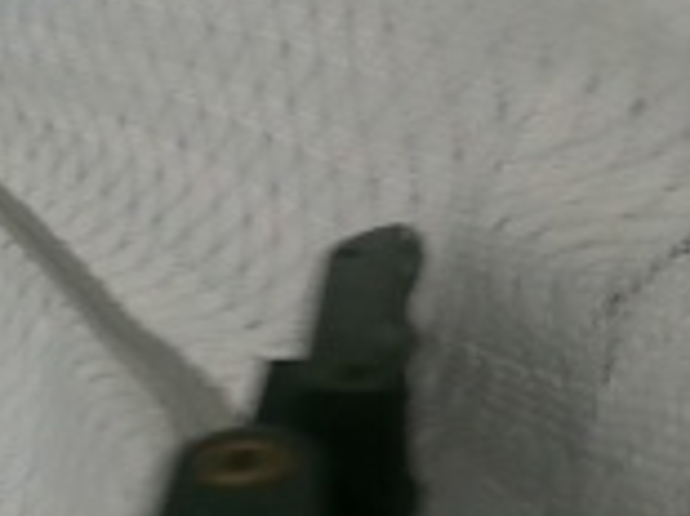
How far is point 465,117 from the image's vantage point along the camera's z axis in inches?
5.25

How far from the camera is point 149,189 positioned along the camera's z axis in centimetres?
16.6

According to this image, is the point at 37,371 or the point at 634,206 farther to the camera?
the point at 37,371

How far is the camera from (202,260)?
152 mm

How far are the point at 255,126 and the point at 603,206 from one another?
69mm

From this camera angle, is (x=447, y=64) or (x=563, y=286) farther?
(x=447, y=64)

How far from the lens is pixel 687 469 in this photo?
0.271ft

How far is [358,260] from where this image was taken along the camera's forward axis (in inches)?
4.43

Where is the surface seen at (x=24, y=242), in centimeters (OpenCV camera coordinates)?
(-5.7, -0.3, 17.7)

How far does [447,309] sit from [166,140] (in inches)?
2.88

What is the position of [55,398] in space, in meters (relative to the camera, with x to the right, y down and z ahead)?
(-0.046, 0.022, 0.158)

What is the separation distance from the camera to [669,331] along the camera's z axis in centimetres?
9.1

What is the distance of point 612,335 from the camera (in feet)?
0.31

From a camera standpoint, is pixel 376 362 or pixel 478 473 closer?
pixel 376 362

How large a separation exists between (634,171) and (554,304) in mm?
20

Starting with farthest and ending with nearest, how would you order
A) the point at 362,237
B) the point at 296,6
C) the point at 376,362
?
the point at 296,6 → the point at 362,237 → the point at 376,362

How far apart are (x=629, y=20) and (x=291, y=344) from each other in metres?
0.06

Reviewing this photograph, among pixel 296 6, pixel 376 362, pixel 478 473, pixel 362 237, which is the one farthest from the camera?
pixel 296 6

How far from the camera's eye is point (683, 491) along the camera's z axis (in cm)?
8.2

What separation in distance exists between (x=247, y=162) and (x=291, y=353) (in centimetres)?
4.0

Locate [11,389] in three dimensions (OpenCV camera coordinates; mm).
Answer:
(-55, 22, 166)

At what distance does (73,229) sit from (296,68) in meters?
0.05

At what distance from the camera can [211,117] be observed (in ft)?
0.54
